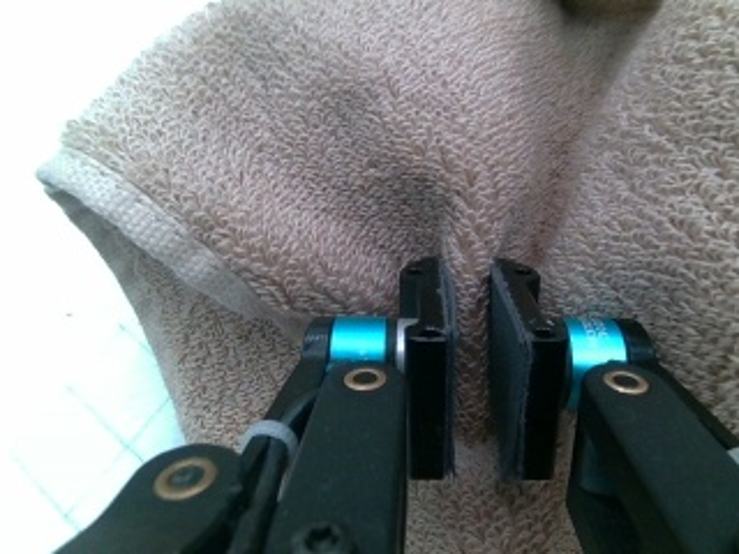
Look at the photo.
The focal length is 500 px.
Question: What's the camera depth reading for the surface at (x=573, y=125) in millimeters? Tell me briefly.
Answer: Estimated at 119mm.

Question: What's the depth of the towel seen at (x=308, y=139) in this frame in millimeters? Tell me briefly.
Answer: Roughly 112mm.

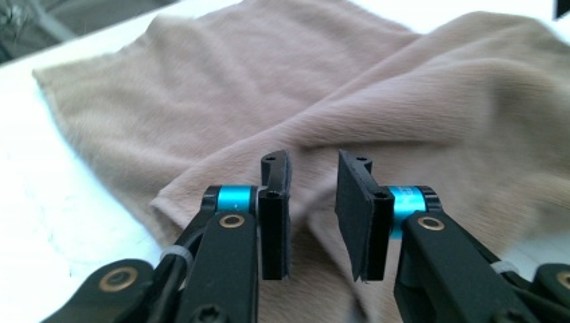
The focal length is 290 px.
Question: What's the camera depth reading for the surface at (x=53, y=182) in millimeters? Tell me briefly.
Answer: Estimated at 205mm.

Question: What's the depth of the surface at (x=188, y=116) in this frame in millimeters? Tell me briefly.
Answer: Roughly 244mm.

